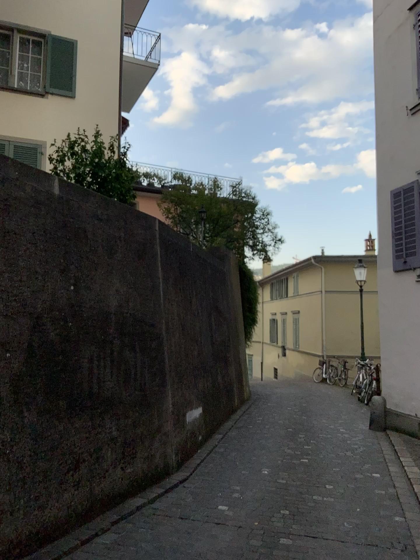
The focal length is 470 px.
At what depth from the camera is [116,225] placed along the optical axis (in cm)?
446

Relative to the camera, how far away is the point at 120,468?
4102 millimetres

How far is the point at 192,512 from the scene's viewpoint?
12.8 feet

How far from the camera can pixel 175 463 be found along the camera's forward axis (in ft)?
16.3

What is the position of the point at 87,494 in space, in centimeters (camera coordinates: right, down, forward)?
(-96, 168, 364)

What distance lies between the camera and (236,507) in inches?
159

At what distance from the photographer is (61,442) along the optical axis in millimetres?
3439

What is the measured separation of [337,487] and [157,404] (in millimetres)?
1955

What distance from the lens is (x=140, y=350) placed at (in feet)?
15.3

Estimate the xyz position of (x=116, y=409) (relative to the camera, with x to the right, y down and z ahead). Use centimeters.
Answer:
(-84, 116, 417)

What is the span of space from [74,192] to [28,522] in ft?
8.21

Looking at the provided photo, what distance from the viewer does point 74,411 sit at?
3639 mm

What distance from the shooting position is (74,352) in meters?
3.71

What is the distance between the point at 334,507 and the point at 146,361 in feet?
7.19

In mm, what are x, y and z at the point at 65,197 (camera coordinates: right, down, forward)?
(-1190, -668, 3848)
